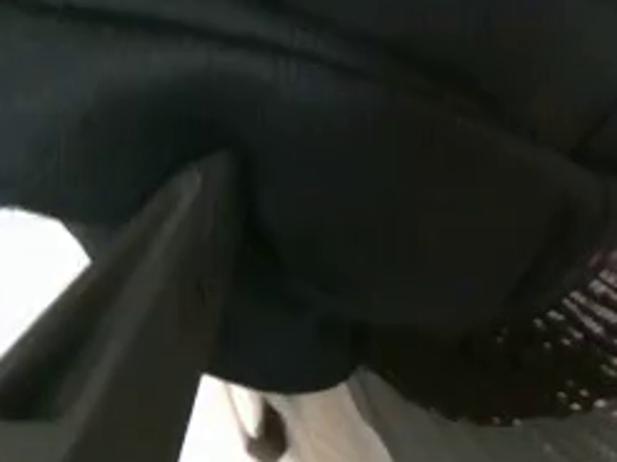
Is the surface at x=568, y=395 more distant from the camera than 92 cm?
No.
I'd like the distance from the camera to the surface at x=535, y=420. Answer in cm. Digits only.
48.1
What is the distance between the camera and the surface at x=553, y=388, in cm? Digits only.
52.0
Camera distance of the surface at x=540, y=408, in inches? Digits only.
19.5
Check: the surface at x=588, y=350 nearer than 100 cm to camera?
Yes.
